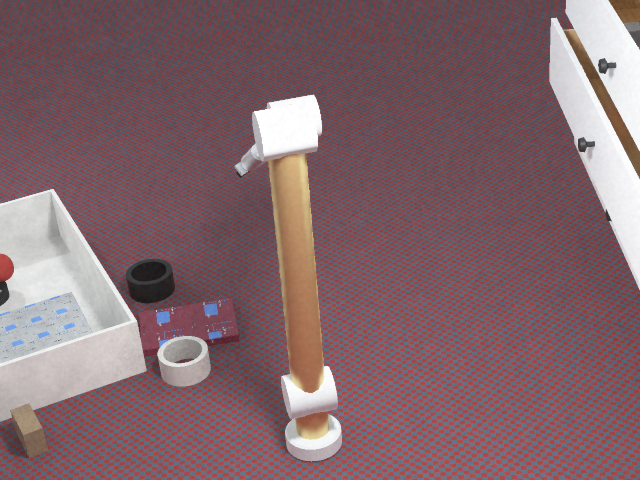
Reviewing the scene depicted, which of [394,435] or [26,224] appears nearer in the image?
[394,435]

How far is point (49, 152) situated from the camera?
3.197 m

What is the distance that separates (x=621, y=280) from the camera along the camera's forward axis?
2513 mm

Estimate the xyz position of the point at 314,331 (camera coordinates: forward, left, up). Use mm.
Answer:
(1997, 9, -150)

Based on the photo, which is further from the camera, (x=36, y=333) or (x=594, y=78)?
(x=594, y=78)

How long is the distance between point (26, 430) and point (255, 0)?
218.7 centimetres

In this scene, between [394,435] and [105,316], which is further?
[105,316]

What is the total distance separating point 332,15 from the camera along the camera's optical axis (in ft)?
12.640

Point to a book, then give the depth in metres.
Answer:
(189, 322), 2.475 metres

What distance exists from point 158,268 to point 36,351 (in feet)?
1.222

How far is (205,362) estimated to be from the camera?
2.331 metres

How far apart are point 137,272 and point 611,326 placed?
0.996 m

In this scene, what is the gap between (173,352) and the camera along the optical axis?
2381 millimetres

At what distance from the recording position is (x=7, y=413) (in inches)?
89.69

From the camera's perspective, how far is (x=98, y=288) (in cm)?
255.6

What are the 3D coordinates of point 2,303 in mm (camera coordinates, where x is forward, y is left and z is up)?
(2603, 679, -136)

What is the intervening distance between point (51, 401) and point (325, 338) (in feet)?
1.783

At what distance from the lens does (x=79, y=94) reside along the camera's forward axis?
11.454 feet
